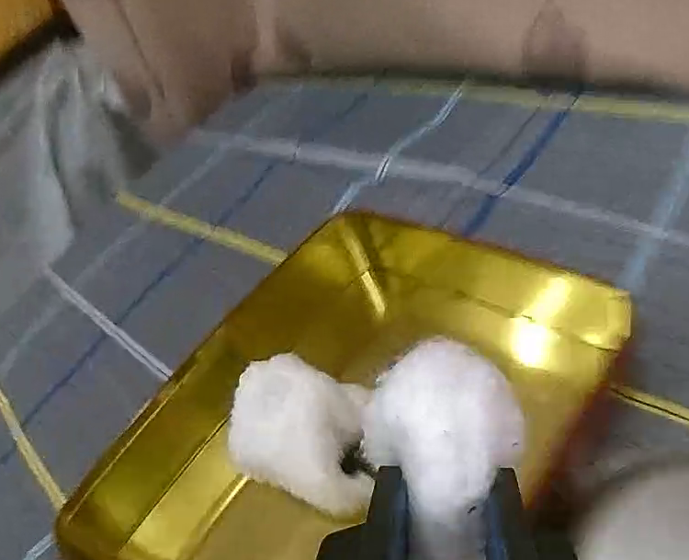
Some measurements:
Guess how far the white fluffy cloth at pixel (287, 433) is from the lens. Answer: 8.8 in
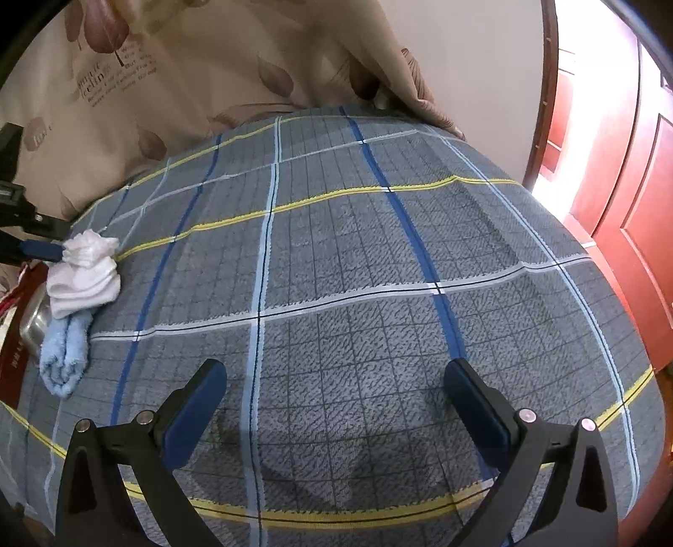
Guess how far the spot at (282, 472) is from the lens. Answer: 3.3 in
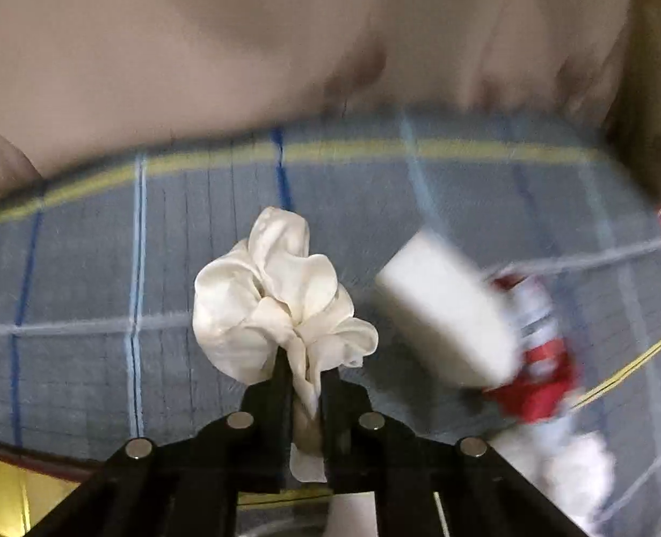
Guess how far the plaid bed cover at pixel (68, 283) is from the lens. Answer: 6.6 in
